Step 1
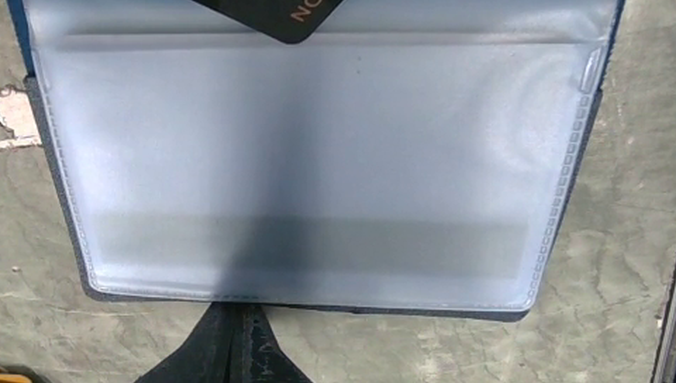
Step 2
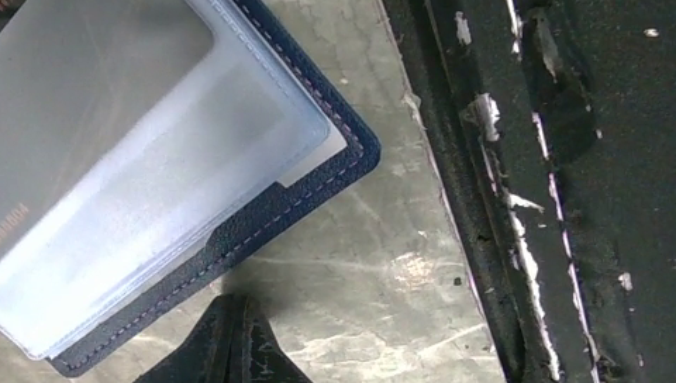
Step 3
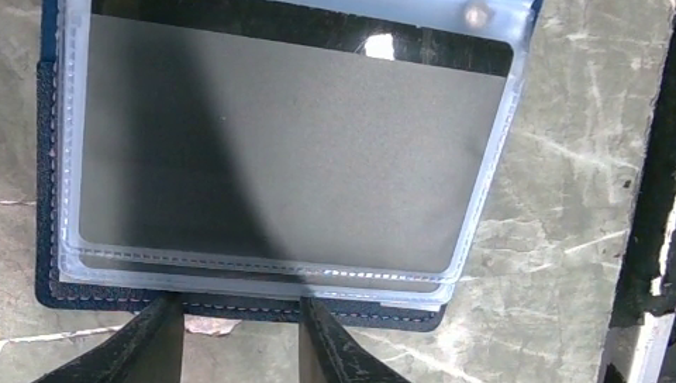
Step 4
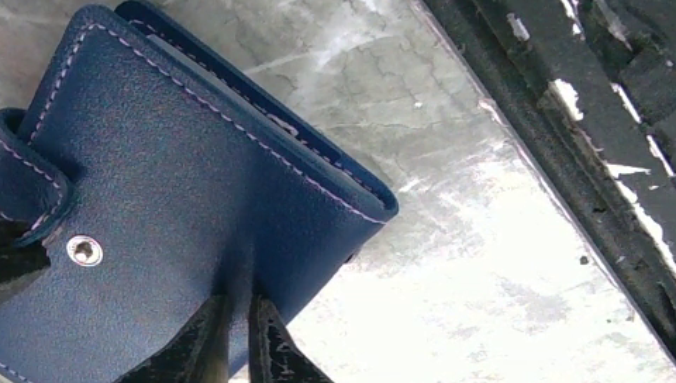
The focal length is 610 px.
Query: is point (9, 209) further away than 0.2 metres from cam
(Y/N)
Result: N
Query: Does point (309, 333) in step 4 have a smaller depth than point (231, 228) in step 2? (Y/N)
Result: N
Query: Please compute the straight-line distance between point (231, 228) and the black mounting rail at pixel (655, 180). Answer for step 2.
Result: 0.087 metres
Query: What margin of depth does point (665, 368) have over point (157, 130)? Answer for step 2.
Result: 0.033 metres
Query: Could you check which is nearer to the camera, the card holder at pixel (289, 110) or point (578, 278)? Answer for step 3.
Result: the card holder at pixel (289, 110)
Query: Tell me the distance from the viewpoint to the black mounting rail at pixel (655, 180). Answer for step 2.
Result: 0.131 metres
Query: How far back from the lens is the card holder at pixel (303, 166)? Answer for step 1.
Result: 0.112 metres
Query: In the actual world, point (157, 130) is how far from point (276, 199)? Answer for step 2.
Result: 0.028 metres
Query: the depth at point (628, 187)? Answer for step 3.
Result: 0.170 metres
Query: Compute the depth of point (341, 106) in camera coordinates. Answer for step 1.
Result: 0.107 metres
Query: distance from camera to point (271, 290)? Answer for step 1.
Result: 0.125 metres
